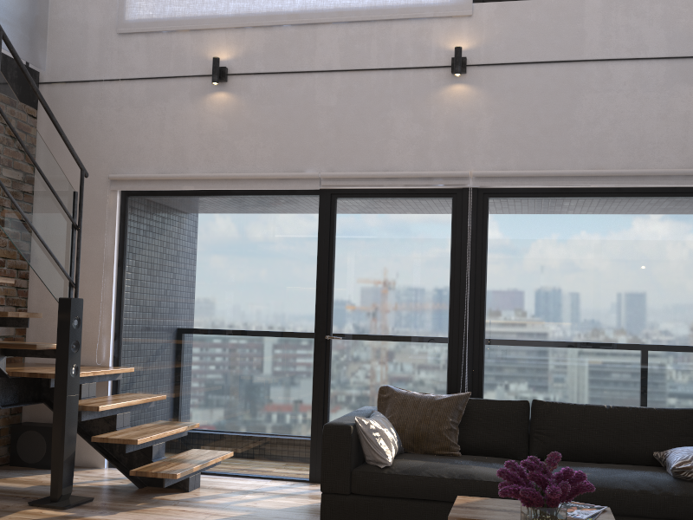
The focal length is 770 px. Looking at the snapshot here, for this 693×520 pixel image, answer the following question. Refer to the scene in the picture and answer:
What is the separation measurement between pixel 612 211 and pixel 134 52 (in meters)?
3.62

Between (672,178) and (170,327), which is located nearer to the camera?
(672,178)

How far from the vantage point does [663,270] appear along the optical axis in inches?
192

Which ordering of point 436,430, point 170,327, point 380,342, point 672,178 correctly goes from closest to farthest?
point 436,430 < point 672,178 < point 380,342 < point 170,327

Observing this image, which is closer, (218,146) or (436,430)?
(436,430)

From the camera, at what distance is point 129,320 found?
18.8 ft

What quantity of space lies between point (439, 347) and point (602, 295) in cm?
112

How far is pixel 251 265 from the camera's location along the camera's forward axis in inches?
218

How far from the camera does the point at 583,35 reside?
5064 mm

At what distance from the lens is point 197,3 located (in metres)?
5.74

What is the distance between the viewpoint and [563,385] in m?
4.97

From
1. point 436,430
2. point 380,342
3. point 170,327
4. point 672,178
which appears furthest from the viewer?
point 170,327

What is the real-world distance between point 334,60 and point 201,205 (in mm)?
1416

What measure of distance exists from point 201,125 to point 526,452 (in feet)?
10.6

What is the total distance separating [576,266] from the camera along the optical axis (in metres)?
5.02

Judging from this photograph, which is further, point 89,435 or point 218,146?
point 218,146

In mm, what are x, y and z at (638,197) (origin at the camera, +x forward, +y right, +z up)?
(4950, 1895, 407)

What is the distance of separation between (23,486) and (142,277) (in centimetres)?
165

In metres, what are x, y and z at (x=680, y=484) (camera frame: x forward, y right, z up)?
(3.65, 1.63, -1.09)

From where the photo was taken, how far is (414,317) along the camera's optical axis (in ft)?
17.2

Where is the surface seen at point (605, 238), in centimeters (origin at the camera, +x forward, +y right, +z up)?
(499, 169, 14)

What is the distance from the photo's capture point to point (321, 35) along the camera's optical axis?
550cm

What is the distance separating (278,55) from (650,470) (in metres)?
3.67
